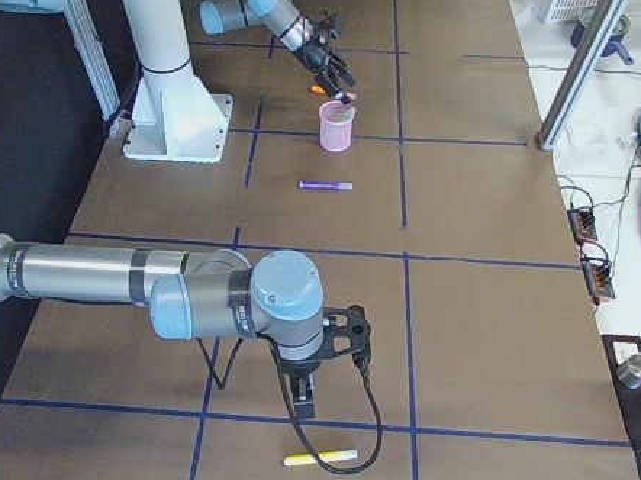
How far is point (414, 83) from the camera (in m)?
1.610
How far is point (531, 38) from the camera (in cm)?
192.2
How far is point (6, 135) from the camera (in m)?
1.133
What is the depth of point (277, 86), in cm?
159.2
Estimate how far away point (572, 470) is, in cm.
96.5
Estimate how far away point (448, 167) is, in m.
1.402
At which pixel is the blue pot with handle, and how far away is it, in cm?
(615, 44), 176.5 cm
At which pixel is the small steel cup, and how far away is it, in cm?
(635, 370), 108.4 cm
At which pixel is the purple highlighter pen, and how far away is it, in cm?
(305, 183), 136.0 cm
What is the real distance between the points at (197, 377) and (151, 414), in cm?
10.9
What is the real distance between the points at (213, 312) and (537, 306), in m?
0.831
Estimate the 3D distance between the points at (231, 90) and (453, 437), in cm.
113.1
